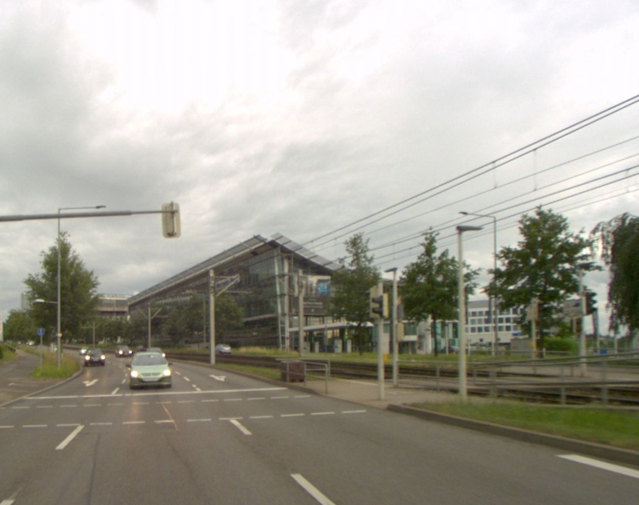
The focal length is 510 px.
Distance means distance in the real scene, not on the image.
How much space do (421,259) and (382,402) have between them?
36.5m

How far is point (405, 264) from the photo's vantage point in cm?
5053

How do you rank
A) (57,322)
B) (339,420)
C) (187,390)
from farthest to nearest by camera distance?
(57,322) > (187,390) > (339,420)

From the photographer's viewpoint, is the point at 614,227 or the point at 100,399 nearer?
the point at 100,399

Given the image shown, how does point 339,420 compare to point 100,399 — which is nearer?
point 339,420

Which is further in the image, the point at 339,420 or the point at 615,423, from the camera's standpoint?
the point at 339,420

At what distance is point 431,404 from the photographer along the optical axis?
1370 centimetres

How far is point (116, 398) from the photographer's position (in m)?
16.0

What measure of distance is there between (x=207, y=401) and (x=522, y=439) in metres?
9.20

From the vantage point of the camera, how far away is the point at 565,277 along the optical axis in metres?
42.4

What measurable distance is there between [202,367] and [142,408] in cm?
2322

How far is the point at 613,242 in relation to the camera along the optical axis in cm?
3940

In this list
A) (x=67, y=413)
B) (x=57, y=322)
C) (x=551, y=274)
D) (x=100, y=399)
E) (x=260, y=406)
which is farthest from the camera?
(x=551, y=274)

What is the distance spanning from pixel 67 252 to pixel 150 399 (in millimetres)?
24887

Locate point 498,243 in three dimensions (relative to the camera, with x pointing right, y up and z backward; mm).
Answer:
(12572, 210, -46127)

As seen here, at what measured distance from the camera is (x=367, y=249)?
60.0 metres

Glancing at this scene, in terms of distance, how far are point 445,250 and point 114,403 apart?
39155mm

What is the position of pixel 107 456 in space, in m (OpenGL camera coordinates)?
(-3.25, -3.16, -7.19)

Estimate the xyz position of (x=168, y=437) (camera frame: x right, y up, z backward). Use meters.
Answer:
(-2.78, -3.43, -9.02)

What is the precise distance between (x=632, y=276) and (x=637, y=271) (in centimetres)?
65

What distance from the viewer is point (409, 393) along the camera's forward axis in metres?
17.1

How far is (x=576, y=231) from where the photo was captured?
4006 cm

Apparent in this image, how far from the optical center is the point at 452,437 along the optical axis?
935 centimetres
